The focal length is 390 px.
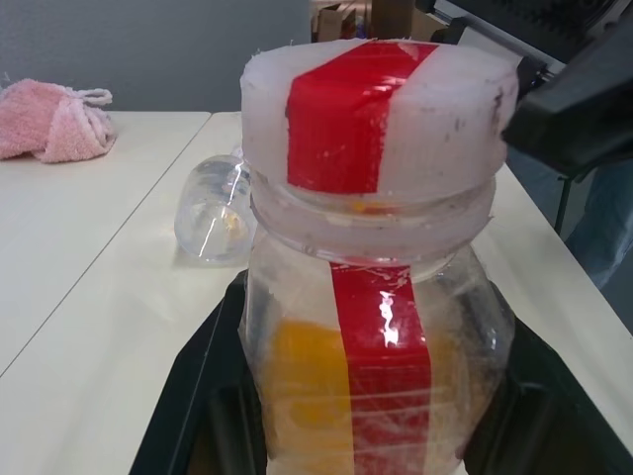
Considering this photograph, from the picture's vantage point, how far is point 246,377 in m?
0.061

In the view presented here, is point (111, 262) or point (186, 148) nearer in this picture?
point (111, 262)

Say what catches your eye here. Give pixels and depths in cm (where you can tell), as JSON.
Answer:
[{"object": "cap", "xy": [382, 109]}, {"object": "drink", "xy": [307, 390], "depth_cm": 6.0}]

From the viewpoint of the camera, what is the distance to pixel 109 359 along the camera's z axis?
0.238 metres

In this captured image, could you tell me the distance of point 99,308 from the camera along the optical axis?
27.3 cm

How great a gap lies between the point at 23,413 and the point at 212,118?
18.76 inches

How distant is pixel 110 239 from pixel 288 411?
328mm

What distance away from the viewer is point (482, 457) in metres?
0.066

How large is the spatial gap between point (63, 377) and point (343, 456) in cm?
22.8

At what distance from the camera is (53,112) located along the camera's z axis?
45.2 centimetres

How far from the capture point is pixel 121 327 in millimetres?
259

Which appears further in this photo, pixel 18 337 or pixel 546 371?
pixel 18 337

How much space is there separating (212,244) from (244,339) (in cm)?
25.4

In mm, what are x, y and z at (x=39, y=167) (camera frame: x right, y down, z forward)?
(-330, -87, 463)

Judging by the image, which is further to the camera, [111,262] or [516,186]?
[516,186]

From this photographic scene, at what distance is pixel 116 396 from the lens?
218 mm

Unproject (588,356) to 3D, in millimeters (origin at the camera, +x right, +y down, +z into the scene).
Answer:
(166, 71, 237)

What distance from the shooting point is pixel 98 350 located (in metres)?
0.243
